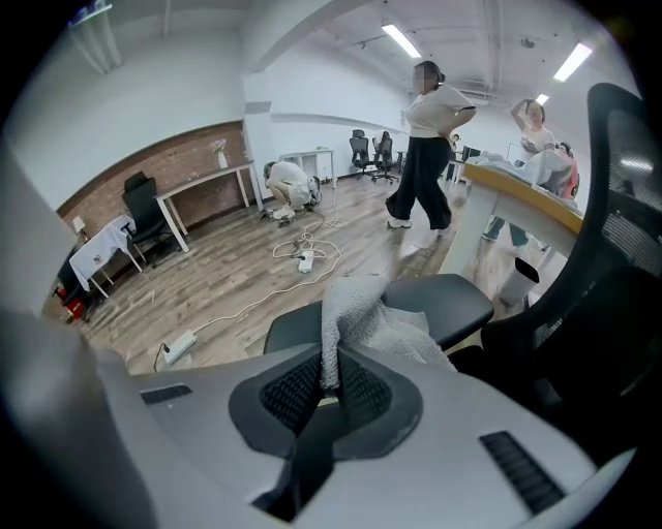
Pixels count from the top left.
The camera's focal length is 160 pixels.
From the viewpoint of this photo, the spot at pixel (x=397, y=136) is 3.93 m away.
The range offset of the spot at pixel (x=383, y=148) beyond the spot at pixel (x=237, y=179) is 0.65 m.
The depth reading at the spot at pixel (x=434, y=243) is 1.32 m.
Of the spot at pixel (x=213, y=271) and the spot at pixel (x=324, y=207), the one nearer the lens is the spot at pixel (x=213, y=271).
